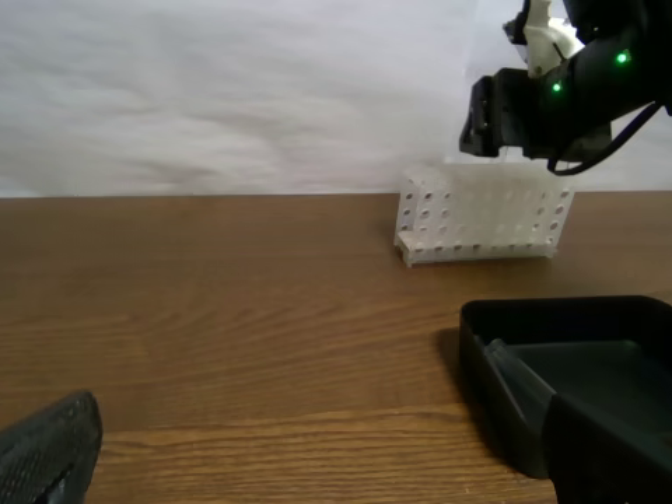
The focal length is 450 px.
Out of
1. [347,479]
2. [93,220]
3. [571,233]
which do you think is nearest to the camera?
[347,479]

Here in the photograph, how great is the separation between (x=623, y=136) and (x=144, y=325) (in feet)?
1.317

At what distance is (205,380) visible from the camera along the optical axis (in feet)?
1.083

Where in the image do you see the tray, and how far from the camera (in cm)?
(608, 371), 36.6 cm

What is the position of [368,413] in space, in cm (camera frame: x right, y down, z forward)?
(2.3, 11.3, 31.6)

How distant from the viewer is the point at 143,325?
0.376m

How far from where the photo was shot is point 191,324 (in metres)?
0.383

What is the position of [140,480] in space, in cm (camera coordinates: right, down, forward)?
(-11.5, 13.4, 25.9)

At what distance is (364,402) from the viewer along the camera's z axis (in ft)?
1.059

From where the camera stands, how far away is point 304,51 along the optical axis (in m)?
0.544

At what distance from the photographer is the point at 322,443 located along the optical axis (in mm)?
291

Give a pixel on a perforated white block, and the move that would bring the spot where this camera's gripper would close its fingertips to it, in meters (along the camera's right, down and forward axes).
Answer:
(483, 219), offset (0.159, -0.071, 0.389)

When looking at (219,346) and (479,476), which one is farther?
(219,346)

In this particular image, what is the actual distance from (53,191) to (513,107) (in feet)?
1.834

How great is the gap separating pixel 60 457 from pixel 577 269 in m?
0.532

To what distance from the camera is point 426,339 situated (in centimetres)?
38.8

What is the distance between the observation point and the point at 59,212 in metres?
0.545

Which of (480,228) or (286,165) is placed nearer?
(480,228)

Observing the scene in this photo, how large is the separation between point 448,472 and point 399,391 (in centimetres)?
6.8
